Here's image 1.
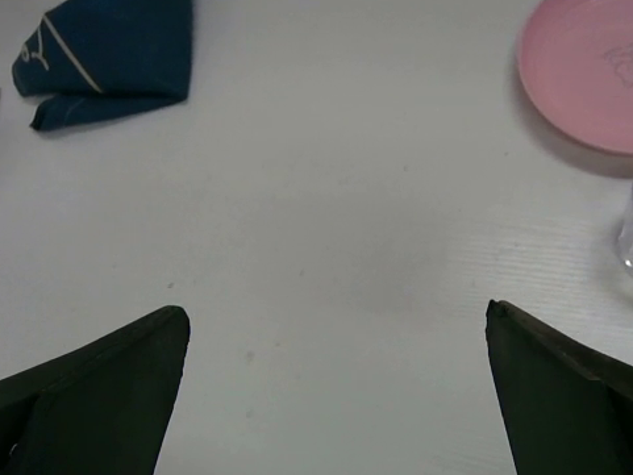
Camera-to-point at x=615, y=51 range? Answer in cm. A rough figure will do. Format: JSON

{"answer_cm": 43}

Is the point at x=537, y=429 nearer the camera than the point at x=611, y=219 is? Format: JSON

{"answer": true}

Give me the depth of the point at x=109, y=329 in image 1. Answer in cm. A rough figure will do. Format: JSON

{"answer_cm": 49}

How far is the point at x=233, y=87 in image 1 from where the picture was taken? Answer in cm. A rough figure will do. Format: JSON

{"answer_cm": 55}

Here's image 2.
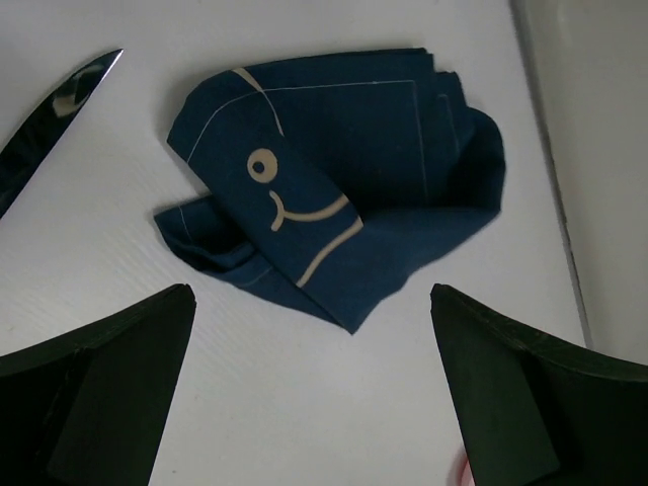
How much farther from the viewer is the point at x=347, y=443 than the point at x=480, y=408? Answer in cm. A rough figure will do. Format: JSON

{"answer_cm": 32}

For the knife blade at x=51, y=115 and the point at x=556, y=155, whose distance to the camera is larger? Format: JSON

{"answer": "point at x=556, y=155"}

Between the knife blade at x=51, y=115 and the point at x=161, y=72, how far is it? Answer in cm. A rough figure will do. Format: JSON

{"answer_cm": 6}

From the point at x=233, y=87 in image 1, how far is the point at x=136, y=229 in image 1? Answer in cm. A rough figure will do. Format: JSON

{"answer_cm": 18}

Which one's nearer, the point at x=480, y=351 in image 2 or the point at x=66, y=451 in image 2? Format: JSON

{"answer": "point at x=66, y=451 in image 2"}

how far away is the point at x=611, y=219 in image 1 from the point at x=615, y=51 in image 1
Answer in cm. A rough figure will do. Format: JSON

{"answer_cm": 16}

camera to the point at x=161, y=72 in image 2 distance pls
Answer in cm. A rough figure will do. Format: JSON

{"answer_cm": 23}

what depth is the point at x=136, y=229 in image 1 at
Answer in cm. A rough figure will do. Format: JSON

{"answer_cm": 52}

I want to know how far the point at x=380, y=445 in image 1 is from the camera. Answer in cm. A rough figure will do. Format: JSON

{"answer_cm": 38}

